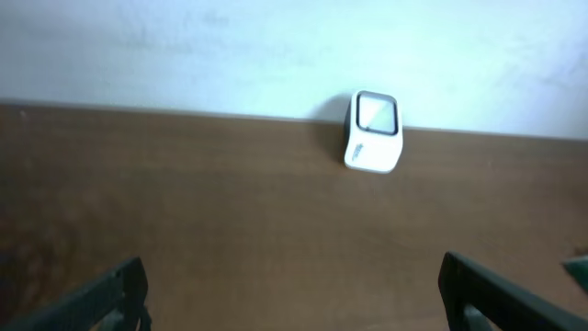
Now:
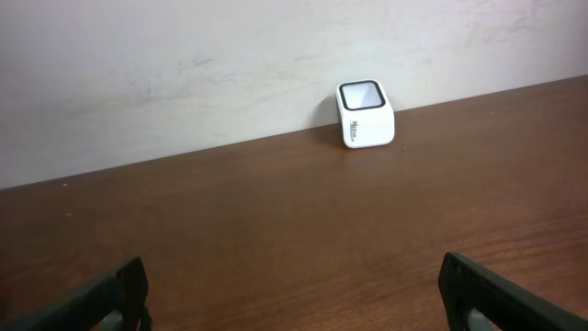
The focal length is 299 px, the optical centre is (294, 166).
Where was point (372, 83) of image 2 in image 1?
[391, 101]
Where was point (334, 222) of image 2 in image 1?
[315, 262]
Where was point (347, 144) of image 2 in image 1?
[346, 163]
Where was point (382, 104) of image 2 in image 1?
[394, 132]
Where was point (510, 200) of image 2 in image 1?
hidden
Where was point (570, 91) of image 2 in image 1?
[563, 157]
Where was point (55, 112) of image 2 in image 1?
[18, 26]
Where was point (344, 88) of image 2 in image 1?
[362, 99]
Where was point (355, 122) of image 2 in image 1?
[361, 144]
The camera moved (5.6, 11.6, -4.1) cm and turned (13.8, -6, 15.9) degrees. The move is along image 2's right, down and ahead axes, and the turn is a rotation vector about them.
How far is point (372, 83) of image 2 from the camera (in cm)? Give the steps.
In image 1: (391, 101)
Lens distortion: small
Without the rotation = (391, 101) rotated by (-13.8, 6, -15.9) degrees = (411, 144)
Disparity in y = 144 − 83 = 61 px
Pixels from centre = 144 − 166 = -22 px
Depth = (focal length × move down − pixels from centre × move ahead) ÷ disparity = (299 × 11.6 − (-22) × (-4.1)) ÷ 61 = (3468.4 − 90.2) ÷ 61 = 3378.2 ÷ 61 = 55.4 cm
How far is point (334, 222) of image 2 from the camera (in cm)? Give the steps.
In image 1: (315, 262)
Lens distortion: small
Without the rotation = (315, 262) rotated by (-13.8, 6, -15.9) degrees = (391, 336)
Disparity in y = 336 − 222 = 114 px
Pixels from centre = 336 − 166 = 170 px
Depth = (focal length × move down − pixels from centre × move ahead) ÷ disparity = (299 × 11.6 − 170 × (-4.1)) ÷ 114 = (3468.4 − (-697)) ÷ 114 = 4165.4 ÷ 114 = 36.5 cm
